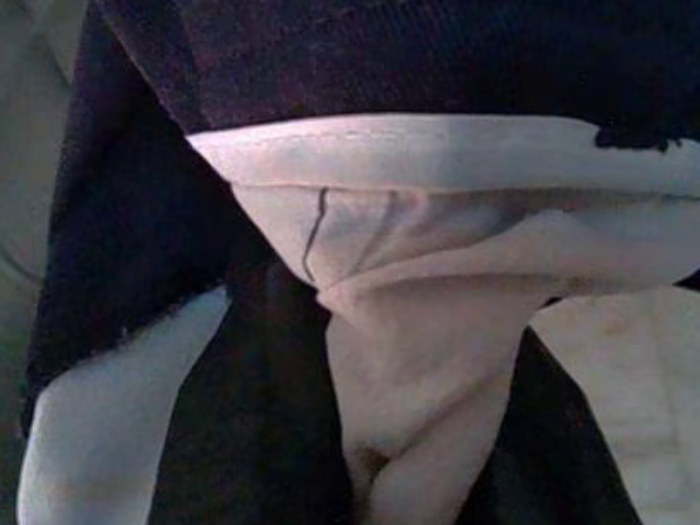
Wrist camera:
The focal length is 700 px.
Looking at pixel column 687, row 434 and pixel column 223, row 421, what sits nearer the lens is pixel column 223, row 421.
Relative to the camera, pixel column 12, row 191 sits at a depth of 23.6 inches.
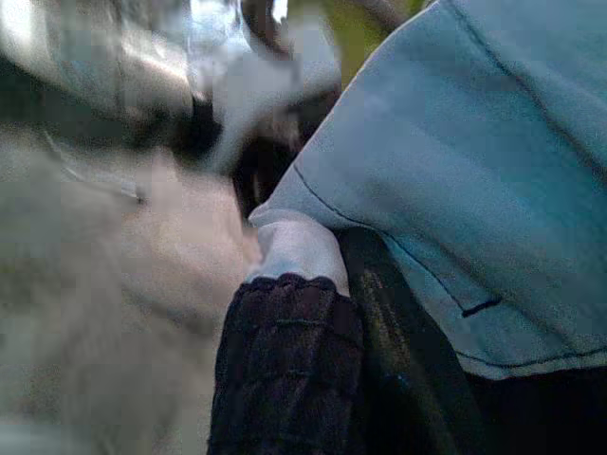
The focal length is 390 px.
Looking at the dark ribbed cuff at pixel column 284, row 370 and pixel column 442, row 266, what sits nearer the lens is the dark ribbed cuff at pixel column 284, row 370.
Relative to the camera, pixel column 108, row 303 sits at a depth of 34.6 inches.
